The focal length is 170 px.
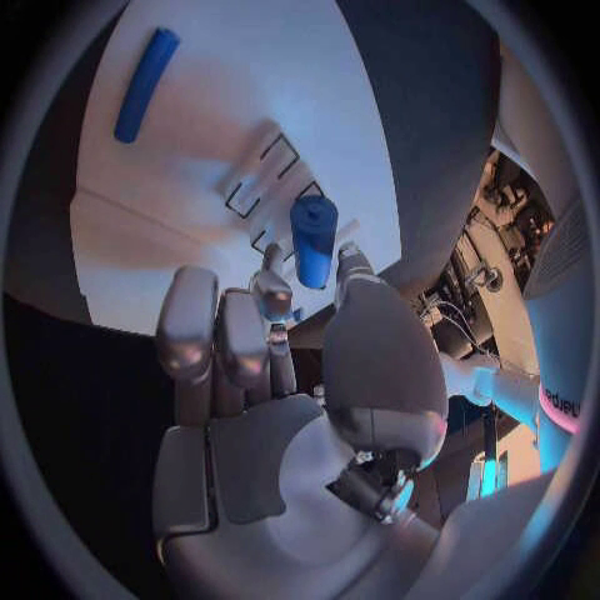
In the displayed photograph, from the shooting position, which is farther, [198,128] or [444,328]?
[444,328]

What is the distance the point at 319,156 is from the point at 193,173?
0.091 metres

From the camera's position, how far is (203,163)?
8.7cm

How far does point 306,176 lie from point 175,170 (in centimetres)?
9.6

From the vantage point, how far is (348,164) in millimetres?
118

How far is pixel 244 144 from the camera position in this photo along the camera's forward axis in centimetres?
8.8

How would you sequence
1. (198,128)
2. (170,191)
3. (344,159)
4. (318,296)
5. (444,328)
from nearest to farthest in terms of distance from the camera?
(198,128), (170,191), (344,159), (318,296), (444,328)

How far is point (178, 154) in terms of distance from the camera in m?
0.076

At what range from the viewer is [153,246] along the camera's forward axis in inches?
4.61

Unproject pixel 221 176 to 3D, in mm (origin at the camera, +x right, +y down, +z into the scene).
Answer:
(-52, -69, 100)

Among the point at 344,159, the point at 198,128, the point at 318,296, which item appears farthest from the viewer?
the point at 318,296

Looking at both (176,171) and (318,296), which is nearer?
(176,171)

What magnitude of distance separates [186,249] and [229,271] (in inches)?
2.10

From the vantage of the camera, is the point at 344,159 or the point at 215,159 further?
the point at 344,159

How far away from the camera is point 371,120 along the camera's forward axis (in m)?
0.091

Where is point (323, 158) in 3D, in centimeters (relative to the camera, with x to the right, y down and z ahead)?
(2.1, -8.6, 10.9)

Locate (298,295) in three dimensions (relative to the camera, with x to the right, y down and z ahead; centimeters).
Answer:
(0.4, -0.5, 26.4)

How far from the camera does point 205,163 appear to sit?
3.48 inches

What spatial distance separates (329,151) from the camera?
0.350 feet

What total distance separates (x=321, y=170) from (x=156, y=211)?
133mm

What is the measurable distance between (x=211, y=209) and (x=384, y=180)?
0.159 m

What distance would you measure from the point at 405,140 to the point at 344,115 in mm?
69

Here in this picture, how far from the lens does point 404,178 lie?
13.9 centimetres
